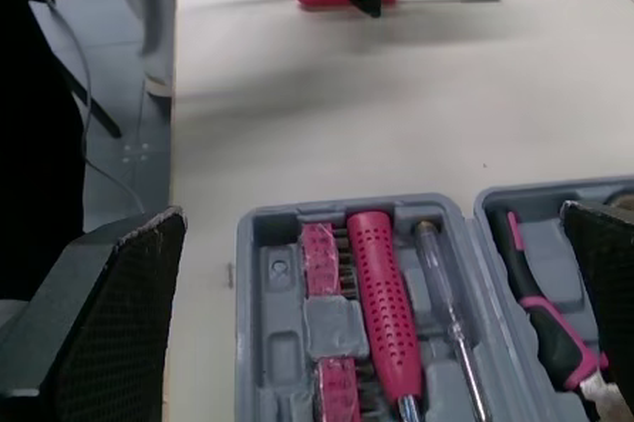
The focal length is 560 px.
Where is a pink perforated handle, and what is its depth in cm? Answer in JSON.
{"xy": [391, 340], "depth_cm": 25.3}
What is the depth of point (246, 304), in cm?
27.1
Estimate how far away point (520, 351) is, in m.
0.249
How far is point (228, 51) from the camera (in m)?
0.438
